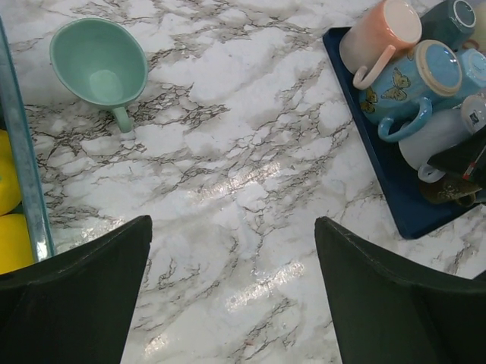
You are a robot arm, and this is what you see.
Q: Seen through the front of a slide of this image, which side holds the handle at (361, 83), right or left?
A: right
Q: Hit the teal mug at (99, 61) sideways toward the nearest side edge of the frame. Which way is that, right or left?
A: left
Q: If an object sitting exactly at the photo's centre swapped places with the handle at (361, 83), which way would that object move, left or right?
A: right
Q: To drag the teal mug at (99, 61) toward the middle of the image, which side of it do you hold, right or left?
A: right
